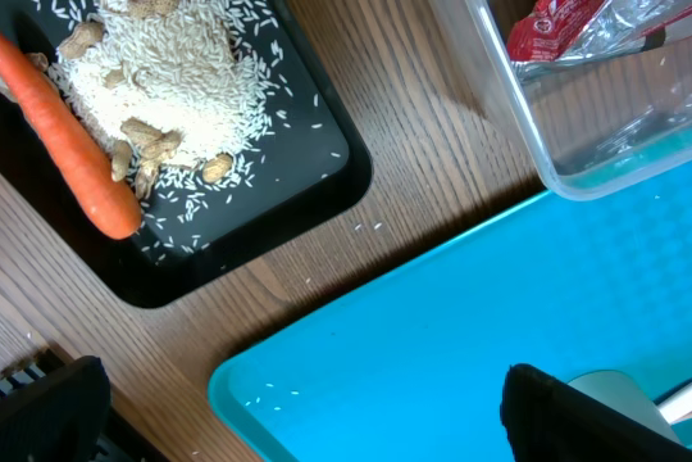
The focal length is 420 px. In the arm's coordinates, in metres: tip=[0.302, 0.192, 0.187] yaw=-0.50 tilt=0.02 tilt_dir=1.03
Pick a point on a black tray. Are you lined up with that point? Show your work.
Black tray: pixel (309, 184)
Spot straight below the gripper: (305, 156)
Offset right in the image ≈ 0.002 m
Offset up in the image ≈ -0.019 m
Image right, in the arm's axes = (cos(yaw), sin(yaw)) = (cos(-0.50), sin(-0.50)) = (0.878, -0.479)
Image up, in the arm's axes = (-sin(yaw), cos(yaw)) = (0.479, 0.878)
Move = offset right × image right + offset up × image up = 0.002 × (0.878, -0.479) + (-0.019) × (0.479, 0.878) = (-0.007, -0.018) m
Target = tip + move = (0.302, 0.192) + (-0.007, -0.018) = (0.295, 0.174) m
Distance to move = √((-0.007)² + (-0.018)²) = 0.019 m
Lined up (within 0.02 m)? 0.019 < 0.02, so yes
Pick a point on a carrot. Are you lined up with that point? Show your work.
Carrot: pixel (104, 196)
Spot straight below the gripper: (305, 156)
Offset right in the image ≈ -0.124 m
Offset up in the image ≈ -0.020 m
Image right, in the arm's axes = (cos(yaw), sin(yaw)) = (cos(-0.50), sin(-0.50)) = (0.878, -0.479)
Image up, in the arm's axes = (-sin(yaw), cos(yaw)) = (0.479, 0.878)
Move = offset right × image right + offset up × image up = -0.124 × (0.878, -0.479) + (-0.020) × (0.479, 0.878) = (-0.118, 0.042) m
Target = tip + move = (0.302, 0.192) + (-0.118, 0.042) = (0.184, 0.234) m
Distance to move = √((-0.118)² + 0.042²) = 0.125 m
Lined up (within 0.02 m)? 0.125 ≥ 0.02, so no
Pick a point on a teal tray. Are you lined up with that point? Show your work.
Teal tray: pixel (568, 289)
Spot straight below the gripper: (305, 156)
Offset right in the image ≈ 0.199 m
Offset up in the image ≈ -0.100 m
Image right, in the arm's axes = (cos(yaw), sin(yaw)) = (cos(-0.50), sin(-0.50)) = (0.878, -0.479)
Image up, in the arm's axes = (-sin(yaw), cos(yaw)) = (0.479, 0.878)
Move = offset right × image right + offset up × image up = 0.199 × (0.878, -0.479) + (-0.100) × (0.479, 0.878) = (0.127, -0.183) m
Target = tip + move = (0.302, 0.192) + (0.127, -0.183) = (0.429, 0.009) m
Distance to move = √(0.127² + (-0.183)²) = 0.223 m
Lined up (within 0.02 m)? 0.223 ≥ 0.02, so no
